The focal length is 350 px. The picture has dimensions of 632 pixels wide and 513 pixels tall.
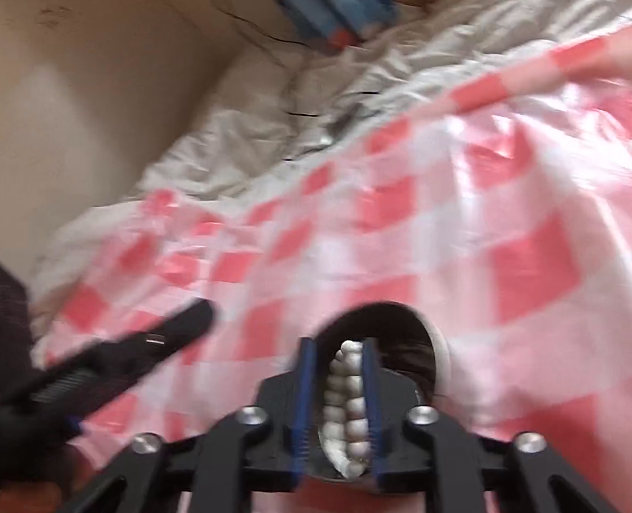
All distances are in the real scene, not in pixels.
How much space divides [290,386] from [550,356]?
0.119m

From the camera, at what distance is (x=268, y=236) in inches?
17.38

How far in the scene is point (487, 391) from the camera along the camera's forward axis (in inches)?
5.90

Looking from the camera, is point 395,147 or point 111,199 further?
point 111,199

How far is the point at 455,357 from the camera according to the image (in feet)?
0.571

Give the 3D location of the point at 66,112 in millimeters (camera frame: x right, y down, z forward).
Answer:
(-651, -373, 672)

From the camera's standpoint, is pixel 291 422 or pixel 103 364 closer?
pixel 291 422

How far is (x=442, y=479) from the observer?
2.10 inches

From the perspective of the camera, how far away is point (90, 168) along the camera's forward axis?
2.341 feet

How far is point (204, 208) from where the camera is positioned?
1.831 ft

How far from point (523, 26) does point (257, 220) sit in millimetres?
488

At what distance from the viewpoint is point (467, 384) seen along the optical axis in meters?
0.158

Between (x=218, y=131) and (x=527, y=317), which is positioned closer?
(x=527, y=317)

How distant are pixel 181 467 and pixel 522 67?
1.183 feet

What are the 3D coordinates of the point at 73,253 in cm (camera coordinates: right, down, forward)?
(-36.4, -0.7, 42.8)

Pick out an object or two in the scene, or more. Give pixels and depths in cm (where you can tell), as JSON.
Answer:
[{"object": "white bead bracelet", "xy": [347, 412]}, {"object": "tin", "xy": [441, 356], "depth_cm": 13.6}]

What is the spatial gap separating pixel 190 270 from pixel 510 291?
41.5cm

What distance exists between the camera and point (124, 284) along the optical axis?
16.92 inches
